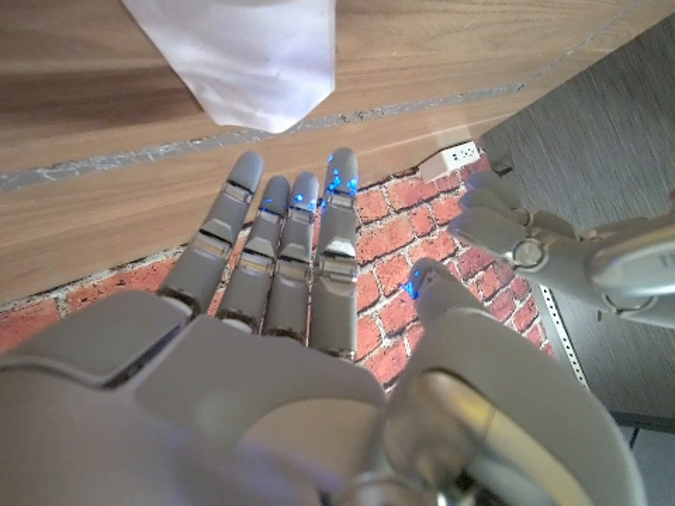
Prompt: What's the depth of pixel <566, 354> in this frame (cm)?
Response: 178.4 cm.

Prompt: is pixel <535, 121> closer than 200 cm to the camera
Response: Yes.

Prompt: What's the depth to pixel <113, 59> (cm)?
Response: 12.7 cm.

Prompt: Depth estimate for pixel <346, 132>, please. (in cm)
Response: 33.6 cm.

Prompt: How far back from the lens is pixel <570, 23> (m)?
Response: 0.360 m.

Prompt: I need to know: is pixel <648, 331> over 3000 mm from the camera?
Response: No.

